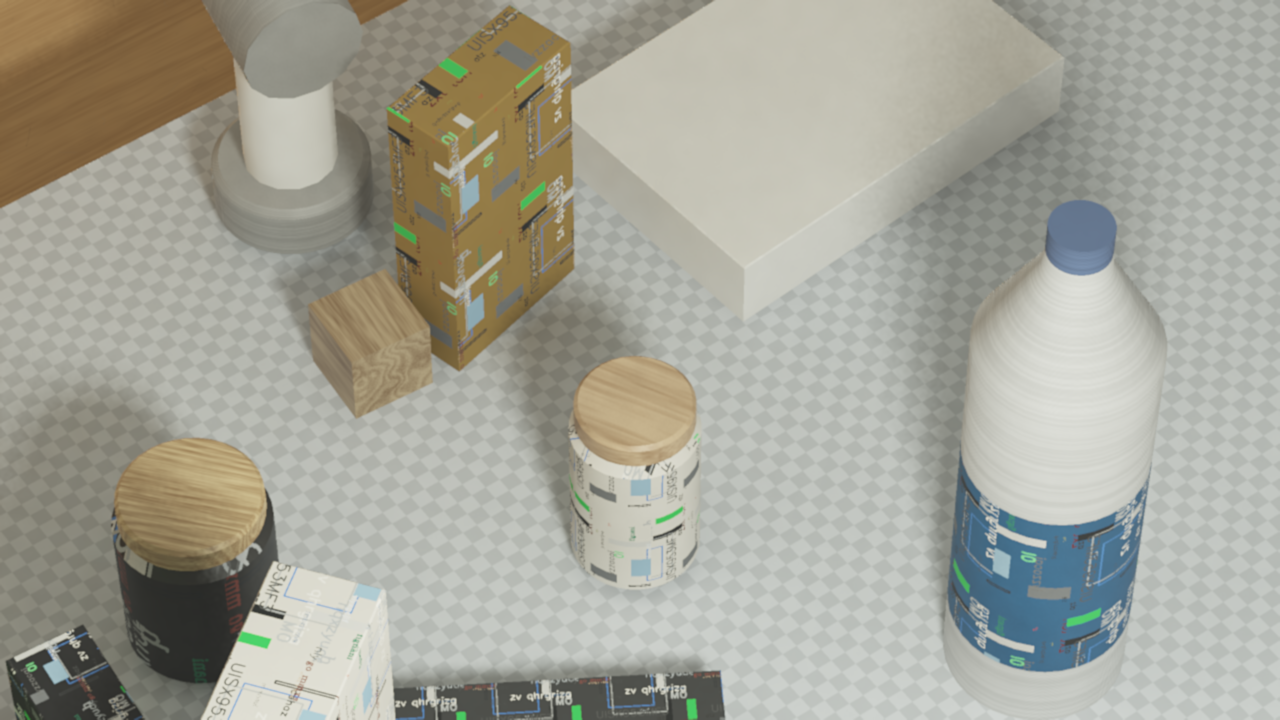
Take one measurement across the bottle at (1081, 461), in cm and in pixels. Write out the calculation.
Physical span ≈ 8.6 cm
Edge pixels: (960, 451), (1150, 468)
Span in pixels = √((1150 - 960)² + (468 - 451)²) = 191 px
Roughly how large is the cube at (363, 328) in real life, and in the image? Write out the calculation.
Physical span ≈ 6.3 cm
Edge pixels: (344, 287), (397, 399)
Span in pixels = √((397 - 344)² + (399 - 287)²) = 124 px
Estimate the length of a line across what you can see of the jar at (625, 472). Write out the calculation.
Physical span ≈ 6.3 cm
Edge pixels: (569, 472), (700, 472)
Span in pixels = 700 - 569 = 131 px
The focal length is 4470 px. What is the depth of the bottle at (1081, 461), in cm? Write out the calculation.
Distance from the camera = focal length × physical span / span in pixels = 4470 × 8.6 / 191 = 201.3 cm
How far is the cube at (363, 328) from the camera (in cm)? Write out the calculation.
Distance from the camera = focal length × physical span / span in pixels = 4470 × 6.3 / 124 = 227.1 cm
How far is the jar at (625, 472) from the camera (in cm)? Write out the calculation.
Distance from the camera = focal length × physical span / span in pixels = 4470 × 6.3 / 131 = 215.0 cm
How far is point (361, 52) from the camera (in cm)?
242.5
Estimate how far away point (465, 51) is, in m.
2.189
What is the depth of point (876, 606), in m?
2.189
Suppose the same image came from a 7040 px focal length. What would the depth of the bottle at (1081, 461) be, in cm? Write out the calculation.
Distance from the camera = focal length × physical span / span in pixels = 7040 × 8.6 / 191 = 317.0 cm
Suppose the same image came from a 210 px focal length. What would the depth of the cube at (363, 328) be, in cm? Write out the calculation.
Distance from the camera = focal length × physical span / span in pixels = 210 × 6.3 / 124 = 10.7 cm
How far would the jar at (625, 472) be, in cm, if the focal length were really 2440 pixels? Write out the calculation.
Distance from the camera = focal length × physical span / span in pixels = 2440 × 6.3 / 131 = 117.3 cm
